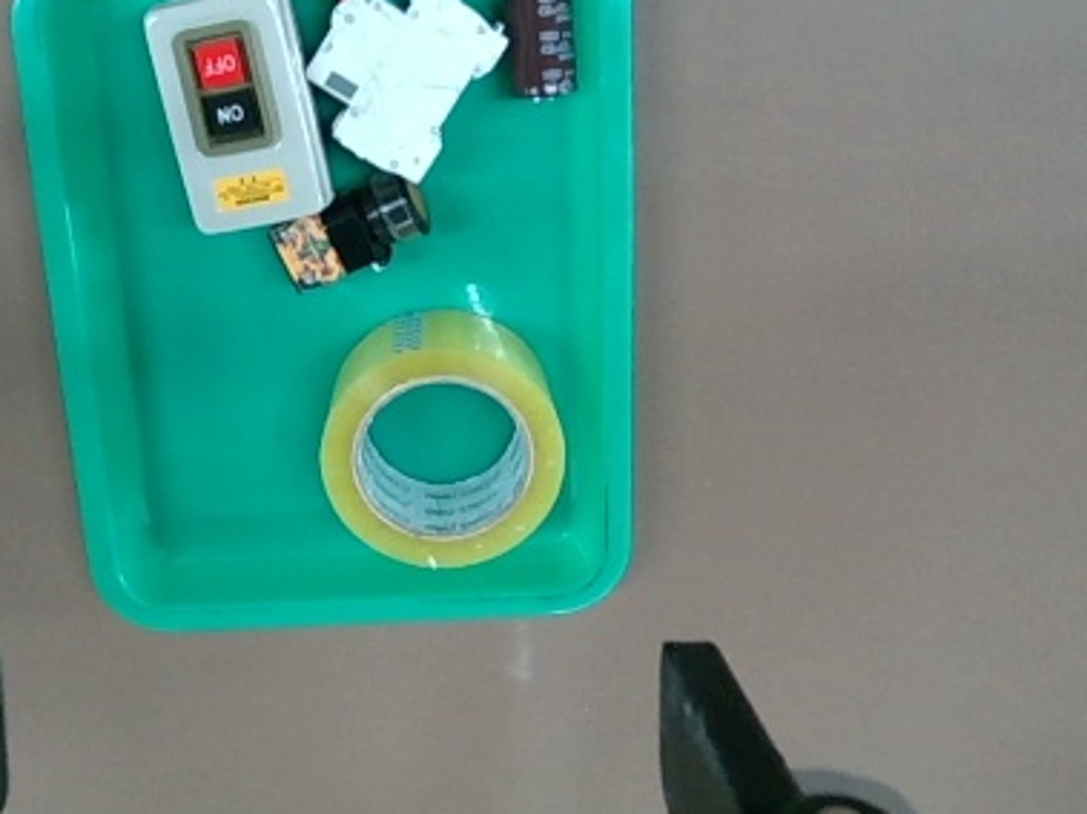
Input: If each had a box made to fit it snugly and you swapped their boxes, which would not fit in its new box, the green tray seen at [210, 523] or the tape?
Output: The green tray
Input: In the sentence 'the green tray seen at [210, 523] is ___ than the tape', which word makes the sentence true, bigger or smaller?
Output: Bigger
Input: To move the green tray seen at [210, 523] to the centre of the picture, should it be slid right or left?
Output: Right
